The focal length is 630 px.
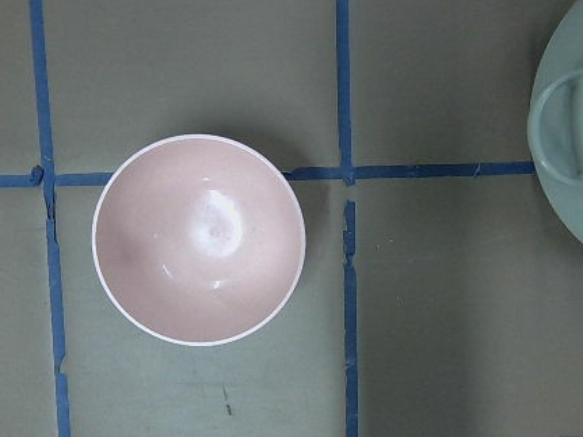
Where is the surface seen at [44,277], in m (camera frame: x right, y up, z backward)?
(-0.200, -0.048, -0.515)

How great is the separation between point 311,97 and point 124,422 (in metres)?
0.308

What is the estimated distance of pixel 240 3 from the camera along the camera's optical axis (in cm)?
49.4

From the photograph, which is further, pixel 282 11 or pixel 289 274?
pixel 282 11

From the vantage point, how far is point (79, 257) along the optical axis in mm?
513

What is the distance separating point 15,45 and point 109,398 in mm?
291

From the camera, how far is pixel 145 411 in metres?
0.522

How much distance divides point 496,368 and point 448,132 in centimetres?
19.8

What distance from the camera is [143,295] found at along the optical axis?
0.465 metres

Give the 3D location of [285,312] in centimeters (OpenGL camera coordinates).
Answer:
(-0.5, -7.7, -51.3)

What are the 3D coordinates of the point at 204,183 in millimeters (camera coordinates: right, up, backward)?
(-68, 27, -491)

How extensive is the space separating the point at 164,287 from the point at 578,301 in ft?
1.095

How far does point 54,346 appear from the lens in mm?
519

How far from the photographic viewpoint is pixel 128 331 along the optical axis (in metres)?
0.517

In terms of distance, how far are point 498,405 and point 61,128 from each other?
42.0 centimetres

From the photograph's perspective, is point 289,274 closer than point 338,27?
Yes

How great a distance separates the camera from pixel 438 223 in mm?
504

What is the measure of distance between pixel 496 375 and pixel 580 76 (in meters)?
0.254

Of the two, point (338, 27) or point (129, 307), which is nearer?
point (129, 307)

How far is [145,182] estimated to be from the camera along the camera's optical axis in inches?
18.22

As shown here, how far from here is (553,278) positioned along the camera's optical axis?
1.658 ft
